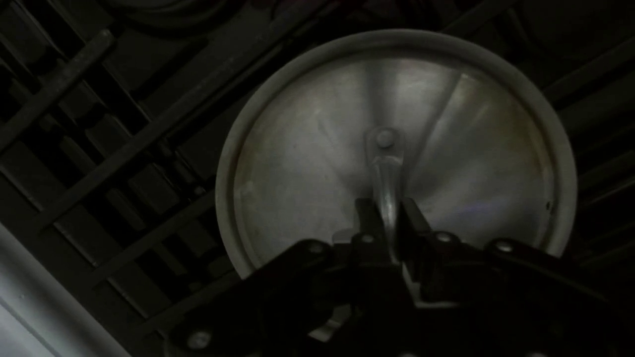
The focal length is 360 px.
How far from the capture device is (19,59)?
0.221 m

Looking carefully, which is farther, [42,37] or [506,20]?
[42,37]

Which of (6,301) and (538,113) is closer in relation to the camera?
(538,113)

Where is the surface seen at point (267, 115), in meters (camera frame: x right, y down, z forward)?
(-0.026, -0.033, 0.181)

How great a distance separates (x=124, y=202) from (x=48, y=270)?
6.9cm

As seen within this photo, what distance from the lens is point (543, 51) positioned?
0.176 meters

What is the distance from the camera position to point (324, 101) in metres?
0.176

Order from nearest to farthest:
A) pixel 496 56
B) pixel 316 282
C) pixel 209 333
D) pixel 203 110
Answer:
pixel 209 333
pixel 316 282
pixel 496 56
pixel 203 110

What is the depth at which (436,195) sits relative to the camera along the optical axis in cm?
17.3

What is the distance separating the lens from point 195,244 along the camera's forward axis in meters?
0.241

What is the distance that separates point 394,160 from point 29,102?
217 mm

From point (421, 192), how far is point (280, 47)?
0.102 m

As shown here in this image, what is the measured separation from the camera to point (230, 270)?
0.787ft

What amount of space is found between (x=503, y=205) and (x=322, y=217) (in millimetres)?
86

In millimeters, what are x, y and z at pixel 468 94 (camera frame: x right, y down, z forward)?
(69, -40, 170)

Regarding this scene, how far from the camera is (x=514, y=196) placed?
171 mm

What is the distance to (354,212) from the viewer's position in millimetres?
169

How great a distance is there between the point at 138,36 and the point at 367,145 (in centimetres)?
14.6

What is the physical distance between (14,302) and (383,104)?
1.030 feet

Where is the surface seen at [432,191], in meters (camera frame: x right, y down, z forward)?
(0.054, 0.005, 0.173)

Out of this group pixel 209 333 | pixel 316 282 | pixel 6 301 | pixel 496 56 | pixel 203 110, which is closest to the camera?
pixel 209 333

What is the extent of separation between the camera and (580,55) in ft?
0.572
